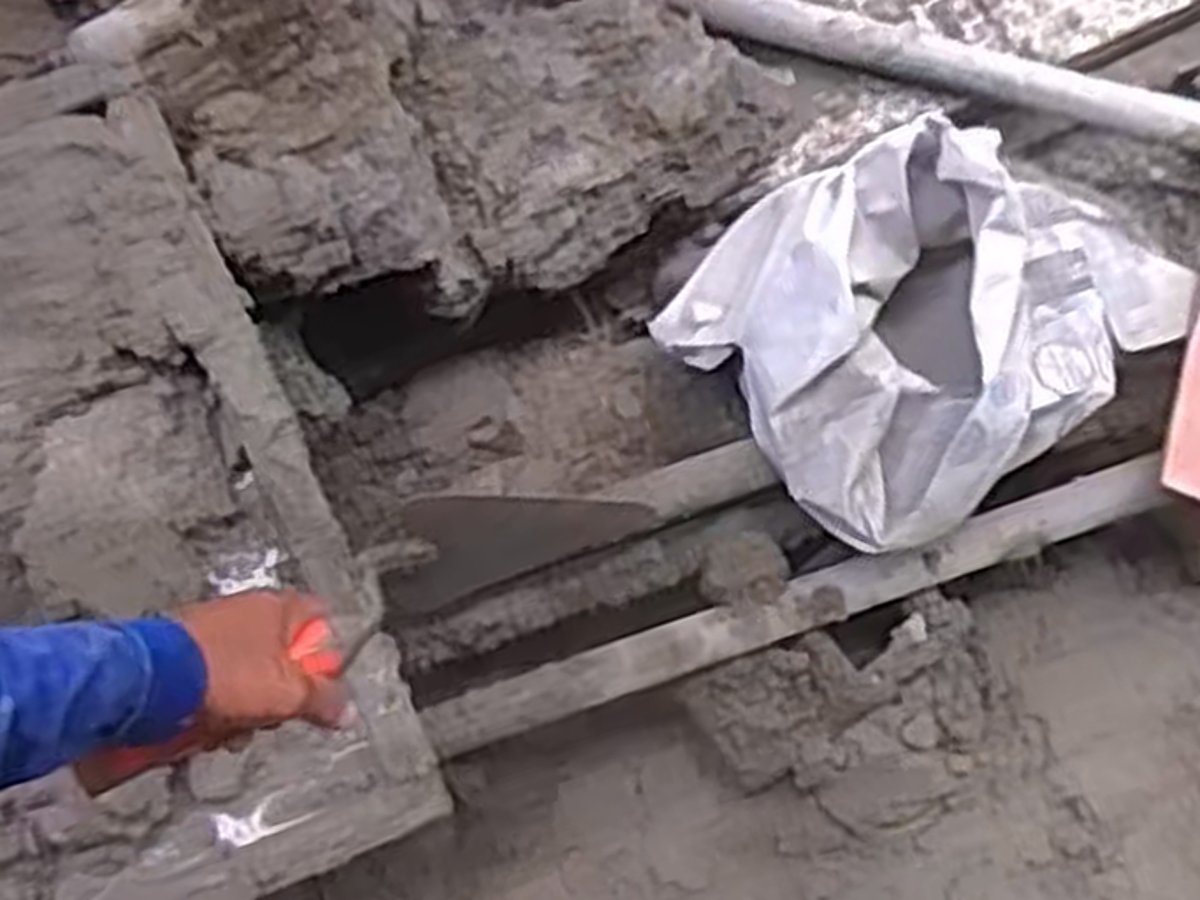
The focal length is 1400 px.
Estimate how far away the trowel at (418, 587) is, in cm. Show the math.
Opposite edges: (76, 780), (637, 499)
True size ≈ 33.7 cm
Size in the image = √((637 − 76)² + (780 − 499)²) = 627 px
Distance from the camera = focal length × true size / size in the image = 1400 × 33.7 / 627 = 75.2 cm
